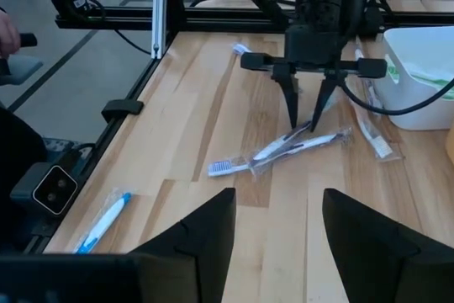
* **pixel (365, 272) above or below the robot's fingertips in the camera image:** Below
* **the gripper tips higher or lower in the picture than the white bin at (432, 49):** Lower
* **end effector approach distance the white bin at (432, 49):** 34 cm
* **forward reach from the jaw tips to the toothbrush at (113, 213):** 16 cm
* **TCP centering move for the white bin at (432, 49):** Right 26 cm, up 6 cm
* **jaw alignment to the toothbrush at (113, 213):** Left 17 cm, down 11 cm
